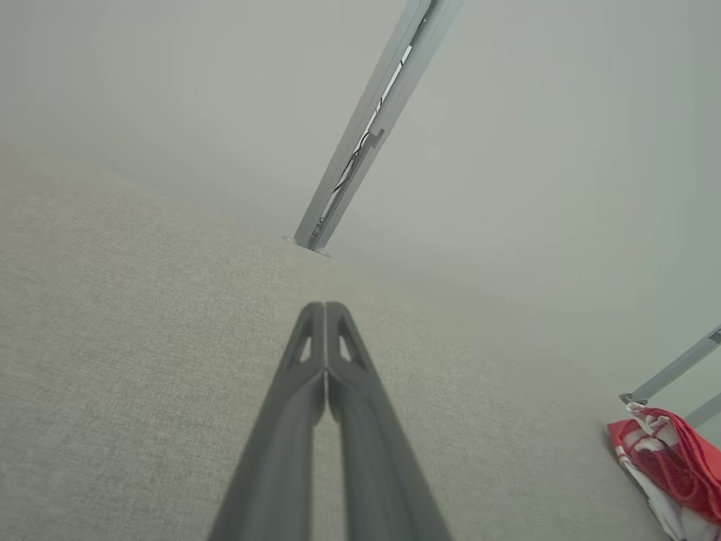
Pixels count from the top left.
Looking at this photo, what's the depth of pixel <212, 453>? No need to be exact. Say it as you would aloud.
Nineteen centimetres.
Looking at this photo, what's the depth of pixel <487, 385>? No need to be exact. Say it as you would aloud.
Forty centimetres.
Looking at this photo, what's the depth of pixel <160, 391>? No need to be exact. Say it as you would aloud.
Twenty centimetres.
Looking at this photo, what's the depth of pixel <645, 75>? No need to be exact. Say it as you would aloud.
Sixty-nine centimetres.
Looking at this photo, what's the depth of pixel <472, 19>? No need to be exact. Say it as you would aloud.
Sixty-two centimetres.
